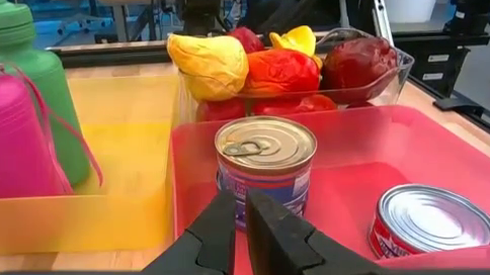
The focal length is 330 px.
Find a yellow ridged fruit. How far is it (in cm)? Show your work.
Pixel: (209, 58)
Opposite edges: (178, 67), (247, 67)
Size in the image = 247 - 178 = 69 px
Real size: about 7.2 cm
Distance from the camera = focal length * real size / size in the image = 330 * 7.2 / 69 = 34.4 cm
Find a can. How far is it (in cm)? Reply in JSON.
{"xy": [429, 221], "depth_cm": 24.4}
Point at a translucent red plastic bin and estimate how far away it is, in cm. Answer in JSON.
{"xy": [387, 148], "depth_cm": 35.9}
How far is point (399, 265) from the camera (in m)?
0.196
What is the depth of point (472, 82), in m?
2.603
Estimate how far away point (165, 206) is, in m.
0.268
